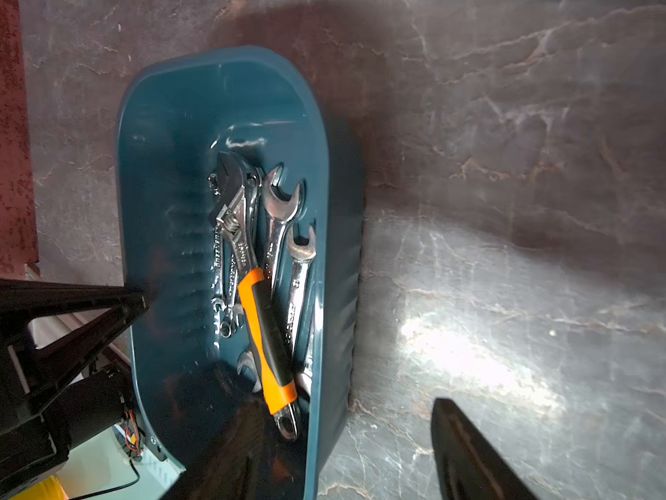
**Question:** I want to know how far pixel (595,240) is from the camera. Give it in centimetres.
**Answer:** roughly 12.9 cm

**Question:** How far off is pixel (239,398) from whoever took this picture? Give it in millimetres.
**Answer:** roughly 259 mm

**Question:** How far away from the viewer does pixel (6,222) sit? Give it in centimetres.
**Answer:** roughly 49.2 cm

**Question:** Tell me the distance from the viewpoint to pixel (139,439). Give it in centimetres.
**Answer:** roughly 36.8 cm

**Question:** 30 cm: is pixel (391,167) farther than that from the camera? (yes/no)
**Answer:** no

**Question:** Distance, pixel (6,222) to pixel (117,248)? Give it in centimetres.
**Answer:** roughly 30.3 cm

